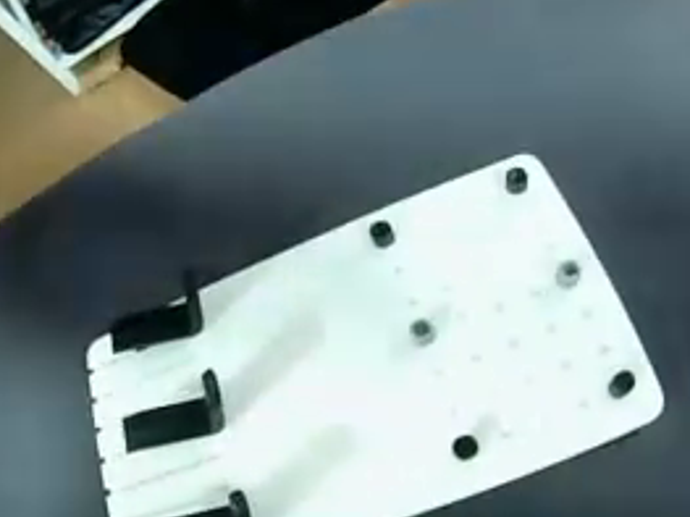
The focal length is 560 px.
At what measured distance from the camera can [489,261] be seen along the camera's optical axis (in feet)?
0.925

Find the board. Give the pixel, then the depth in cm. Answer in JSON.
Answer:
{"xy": [352, 371], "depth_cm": 27.4}

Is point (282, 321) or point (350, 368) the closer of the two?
point (350, 368)

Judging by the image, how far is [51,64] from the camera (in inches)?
68.87

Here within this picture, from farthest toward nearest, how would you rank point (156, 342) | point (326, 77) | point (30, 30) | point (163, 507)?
point (30, 30) > point (326, 77) > point (156, 342) > point (163, 507)

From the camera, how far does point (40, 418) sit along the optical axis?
0.326m

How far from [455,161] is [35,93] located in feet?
7.397

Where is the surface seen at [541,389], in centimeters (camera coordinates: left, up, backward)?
(-9.3, -5.8, -24.5)

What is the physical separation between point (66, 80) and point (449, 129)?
195.0 cm

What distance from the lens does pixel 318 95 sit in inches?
15.03

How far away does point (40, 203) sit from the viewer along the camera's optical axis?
43.1cm

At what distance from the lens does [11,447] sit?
323 mm

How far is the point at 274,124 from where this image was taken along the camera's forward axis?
0.381m

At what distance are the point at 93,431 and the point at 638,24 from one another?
1.543 ft

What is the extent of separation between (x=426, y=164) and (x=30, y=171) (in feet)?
6.083

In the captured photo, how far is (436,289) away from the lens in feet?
0.927

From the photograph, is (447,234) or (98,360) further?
(98,360)

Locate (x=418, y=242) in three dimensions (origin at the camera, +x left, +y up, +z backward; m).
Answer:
(-0.039, 0.009, -0.298)
